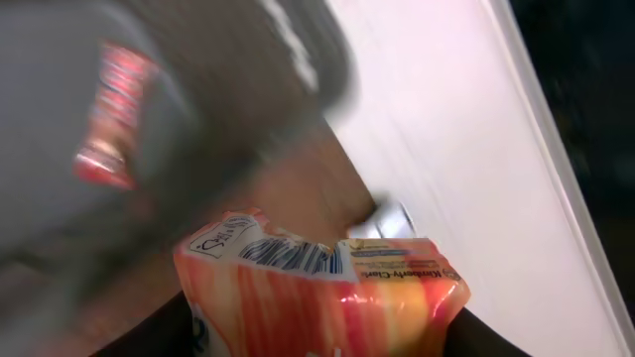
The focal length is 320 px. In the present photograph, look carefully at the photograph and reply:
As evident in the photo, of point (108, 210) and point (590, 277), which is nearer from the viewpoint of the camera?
point (108, 210)

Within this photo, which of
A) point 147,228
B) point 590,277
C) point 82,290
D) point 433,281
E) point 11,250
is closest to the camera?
point 433,281

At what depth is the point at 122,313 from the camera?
375mm

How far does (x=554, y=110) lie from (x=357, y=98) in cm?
35.0

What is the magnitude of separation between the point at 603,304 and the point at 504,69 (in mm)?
504

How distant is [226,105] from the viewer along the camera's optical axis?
51.5 cm

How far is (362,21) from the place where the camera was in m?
0.554

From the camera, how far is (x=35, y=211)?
32.1cm

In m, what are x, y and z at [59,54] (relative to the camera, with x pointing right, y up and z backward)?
(-0.299, 0.144, -0.365)

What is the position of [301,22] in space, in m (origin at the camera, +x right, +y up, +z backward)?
(-0.022, 0.181, -0.370)

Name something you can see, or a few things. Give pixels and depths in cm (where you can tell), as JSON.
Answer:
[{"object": "packet", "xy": [317, 297], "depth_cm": 6.3}, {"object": "barcode", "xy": [288, 256]}]

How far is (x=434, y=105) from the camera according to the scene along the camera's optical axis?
0.569 metres

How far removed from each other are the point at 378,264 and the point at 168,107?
443mm

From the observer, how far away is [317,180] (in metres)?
0.648

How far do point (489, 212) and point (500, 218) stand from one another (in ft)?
0.073

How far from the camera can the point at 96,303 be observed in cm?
35.8

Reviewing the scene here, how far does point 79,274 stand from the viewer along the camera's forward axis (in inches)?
13.72

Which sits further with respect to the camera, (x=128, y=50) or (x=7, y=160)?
(x=128, y=50)
